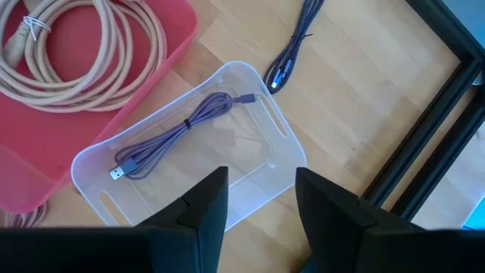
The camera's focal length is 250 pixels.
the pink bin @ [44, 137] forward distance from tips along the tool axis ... 7 in
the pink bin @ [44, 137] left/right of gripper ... left
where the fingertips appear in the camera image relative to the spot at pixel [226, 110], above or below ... below
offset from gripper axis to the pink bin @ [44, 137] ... left by 9 in / down by 2 in
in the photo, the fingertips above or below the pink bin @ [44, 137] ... below
